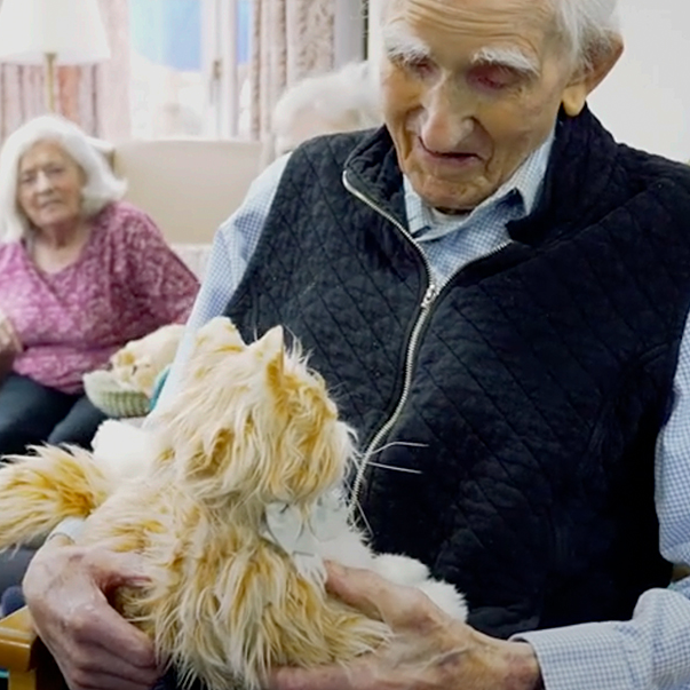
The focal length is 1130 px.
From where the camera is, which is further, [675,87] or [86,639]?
[675,87]

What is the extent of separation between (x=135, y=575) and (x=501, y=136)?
1.71 feet

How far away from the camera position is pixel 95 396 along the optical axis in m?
2.57

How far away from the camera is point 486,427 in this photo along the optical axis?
1.04 m

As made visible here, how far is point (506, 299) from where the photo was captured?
3.52 feet

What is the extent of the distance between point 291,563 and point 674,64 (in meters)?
1.88

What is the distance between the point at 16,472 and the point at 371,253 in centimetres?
41

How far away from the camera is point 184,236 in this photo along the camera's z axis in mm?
3504

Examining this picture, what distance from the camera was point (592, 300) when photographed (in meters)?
1.06

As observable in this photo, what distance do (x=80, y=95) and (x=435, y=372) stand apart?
399 cm

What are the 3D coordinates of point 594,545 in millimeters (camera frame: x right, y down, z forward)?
(233, 187, 1069)

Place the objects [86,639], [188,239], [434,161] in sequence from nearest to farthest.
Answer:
[86,639]
[434,161]
[188,239]

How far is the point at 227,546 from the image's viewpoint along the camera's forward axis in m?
0.80

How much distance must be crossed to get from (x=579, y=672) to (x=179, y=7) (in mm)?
4477

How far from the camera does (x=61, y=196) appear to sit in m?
2.90

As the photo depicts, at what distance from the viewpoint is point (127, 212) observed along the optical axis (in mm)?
2946

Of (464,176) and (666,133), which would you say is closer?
(464,176)

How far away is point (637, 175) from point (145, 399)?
1586 millimetres

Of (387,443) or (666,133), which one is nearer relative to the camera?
(387,443)

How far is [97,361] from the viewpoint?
2825mm

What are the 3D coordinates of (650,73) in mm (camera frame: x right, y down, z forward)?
(650, -577, 2416)

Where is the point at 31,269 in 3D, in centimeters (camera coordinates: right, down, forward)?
(-81, -20, 289)

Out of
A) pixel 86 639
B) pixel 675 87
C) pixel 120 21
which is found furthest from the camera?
pixel 120 21
